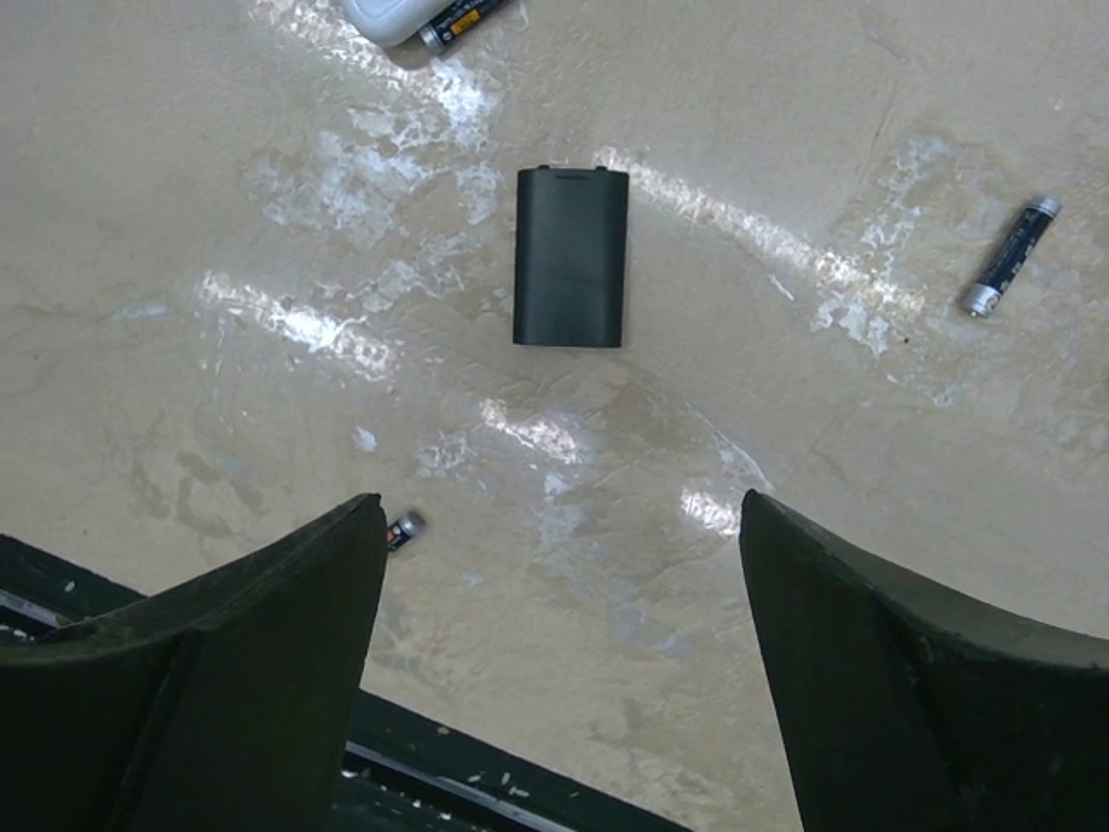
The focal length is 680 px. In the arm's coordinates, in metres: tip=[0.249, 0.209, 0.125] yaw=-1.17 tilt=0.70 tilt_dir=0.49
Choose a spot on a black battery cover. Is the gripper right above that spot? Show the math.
Black battery cover: at (570, 278)
Where the gripper would land: (587, 420)
Offset right in the picture ≈ -0.006 m
Offset up in the picture ≈ 0.053 m
Picture right, in the arm's axes = (cos(yaw), sin(yaw)) = (cos(-1.17), sin(-1.17)) = (0.390, -0.921)
Picture up, in the arm's axes = (-sin(yaw), cos(yaw)) = (0.921, 0.390)
Move = offset right × picture right + offset up × picture up = -0.006 × (0.390, -0.921) + 0.053 × (0.921, 0.390) = (0.046, 0.026) m
Goal = tip + move = (0.249, 0.209) + (0.046, 0.026) = (0.295, 0.235) m
Distance to move = √(0.046² + 0.026²) = 0.053 m
Lined up (within 0.02 m)? 0.053 ≥ 0.02, so no
